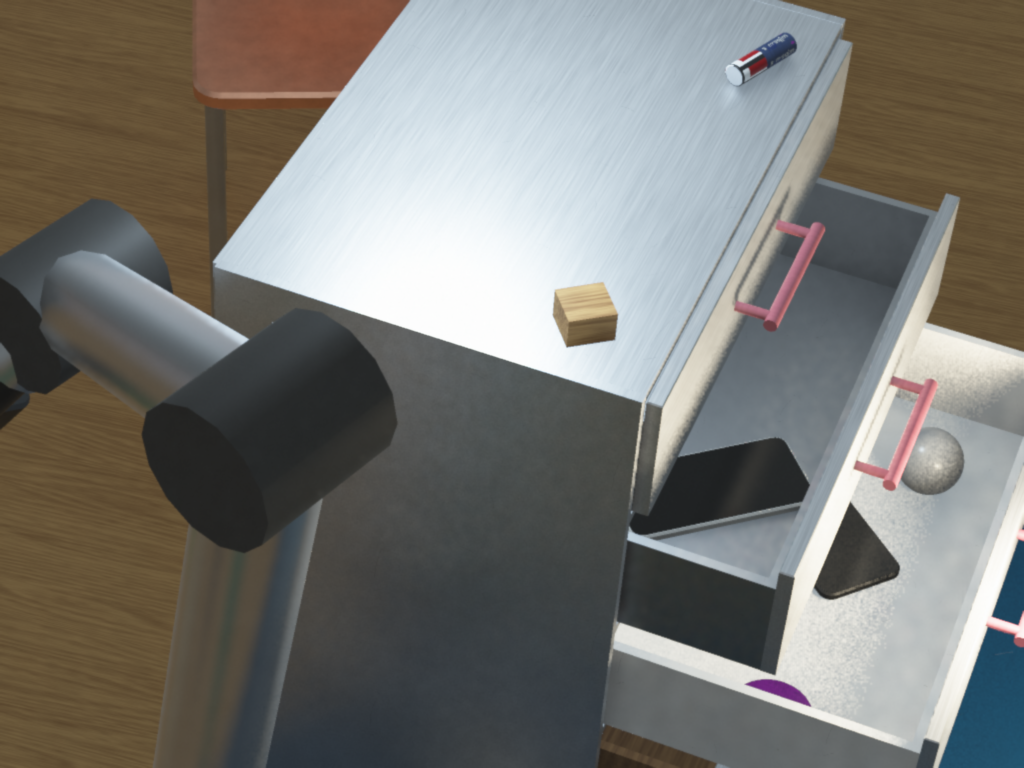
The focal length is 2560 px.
Q1. depth of the phone located at (725, 489)
A. 0.48 metres B. 0.97 metres C. 1.99 metres D. 0.23 metres
A1. C. 1.99 metres

Q2. depth of the ball located at (933, 462)
A. 2.14 metres B. 1.36 metres
A2. A. 2.14 metres

Q3. depth of the block located at (585, 314)
A. 3.65 metres B. 1.75 metres C. 0.84 metres
A3. B. 1.75 metres

Q4. depth of the spot at (361, 734)
A. 1.23 metres B. 0.72 metres C. 2.09 metres
A4. C. 2.09 metres

Q5. depth of the spot at (953, 82)
A. 0.57 metres B. 1.14 metres C. 2.28 metres D. 4.53 metres
A5. D. 4.53 metres

Q6. depth of the battery located at (761, 59)
A. 0.93 metres B. 1.35 metres C. 1.98 metres D. 2.90 metres
A6. C. 1.98 metres

